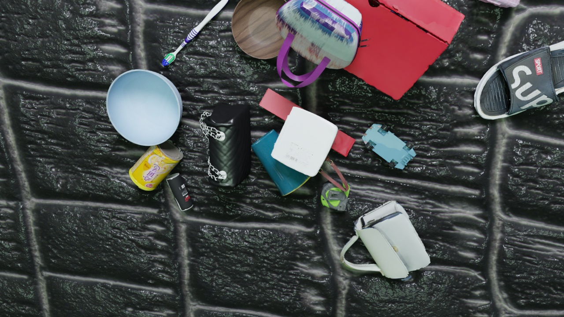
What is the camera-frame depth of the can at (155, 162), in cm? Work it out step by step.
Edges: (173, 144), (137, 186)
Actual span across the view ≈ 11.8 cm
Span in the image = √((173 − 137)² + (186 − 144)²) = 55 px
Focal length ≈ 400 px
Depth = focal length × actual span ÷ span in the image = 400 × 11.8 ÷ 55 = 85.8 cm
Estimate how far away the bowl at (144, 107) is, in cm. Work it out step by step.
Edges: (106, 107), (182, 107)
Actual span across the view ≈ 15.4 cm
Span in the image = 182 − 106 = 76 px
Depth = focal length × actual span ÷ span in the image = 400 × 15.4 ÷ 76 = 81.1 cm
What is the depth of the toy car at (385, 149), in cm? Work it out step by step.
Edges: (367, 129), (408, 162)
Actual span across the view ≈ 10.5 cm
Span in the image = √((408 − 367)² + (162 − 129)²) = 53 px
Depth = focal length × actual span ÷ span in the image = 400 × 10.5 ÷ 53 = 79.2 cm
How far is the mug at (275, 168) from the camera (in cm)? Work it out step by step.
Edges: (261, 137), (298, 188)
Actual span across the view ≈ 13.0 cm
Span in the image = √((298 − 261)² + (188 − 137)²) = 63 px
Depth = focal length × actual span ÷ span in the image = 400 × 13.0 ÷ 63 = 82.5 cm
